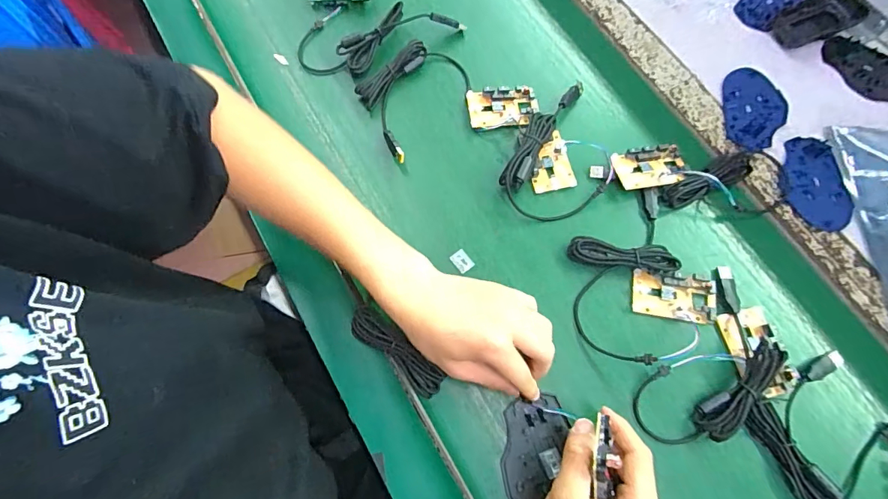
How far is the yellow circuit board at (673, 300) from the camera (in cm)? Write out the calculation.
Opposite edges: (631, 293), (716, 301)
Actual size ≈ 8.3 cm
Apparent size = √((716 - 631)² + (301 - 293)²) = 85 px
Focal length ≈ 440 px
Depth = focal length × actual size / apparent size = 440 × 8.3 / 85 = 43.0 cm
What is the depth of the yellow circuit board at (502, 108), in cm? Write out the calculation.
Opposite edges: (467, 111), (538, 103)
Actual size ≈ 7.9 cm
Apparent size = √((538 - 467)² + (111 - 103)²) = 71 px
Depth = focal length × actual size / apparent size = 440 × 7.9 / 71 = 49.0 cm
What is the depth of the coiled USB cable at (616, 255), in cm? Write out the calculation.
Opposite edges: (566, 248), (681, 262)
Actual size ≈ 11.3 cm
Apparent size = √((681 - 566)² + (262 - 248)²) = 116 px
Depth = focal length × actual size / apparent size = 440 × 11.3 / 116 = 42.9 cm
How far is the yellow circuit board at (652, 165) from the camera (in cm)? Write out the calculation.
Opposite edges: (614, 172), (684, 162)
Actual size ≈ 7.5 cm
Apparent size = √((684 - 614)² + (172 - 162)²) = 71 px
Depth = focal length × actual size / apparent size = 440 × 7.5 / 71 = 46.5 cm
